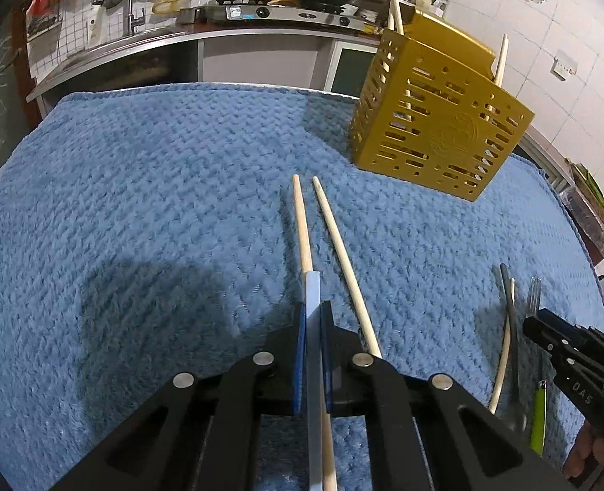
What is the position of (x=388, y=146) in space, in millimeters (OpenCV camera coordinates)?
(74, -86, 201)

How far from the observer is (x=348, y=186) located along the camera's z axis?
0.671 ft

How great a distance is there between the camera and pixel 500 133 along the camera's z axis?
16.6 cm

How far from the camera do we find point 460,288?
0.165 m

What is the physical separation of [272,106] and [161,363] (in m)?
0.274

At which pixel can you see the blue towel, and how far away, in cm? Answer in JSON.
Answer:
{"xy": [146, 215], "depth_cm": 15.4}

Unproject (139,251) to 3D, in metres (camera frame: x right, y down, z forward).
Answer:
(-0.102, 0.004, 0.138)

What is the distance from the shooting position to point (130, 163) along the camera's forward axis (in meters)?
0.180

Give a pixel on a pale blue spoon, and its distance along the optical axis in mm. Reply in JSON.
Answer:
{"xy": [312, 290], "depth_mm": 124}

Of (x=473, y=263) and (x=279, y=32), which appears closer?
(x=473, y=263)

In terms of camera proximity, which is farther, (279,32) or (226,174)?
(279,32)

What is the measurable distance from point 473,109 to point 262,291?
0.214m

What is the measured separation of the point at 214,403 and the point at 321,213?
5.59 inches

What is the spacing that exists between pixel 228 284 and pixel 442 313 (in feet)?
0.454

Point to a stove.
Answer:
(246,11)

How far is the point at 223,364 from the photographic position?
0.114 meters

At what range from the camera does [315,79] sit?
3.379 ft

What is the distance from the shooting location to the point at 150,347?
0.109m

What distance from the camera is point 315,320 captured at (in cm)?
11.7
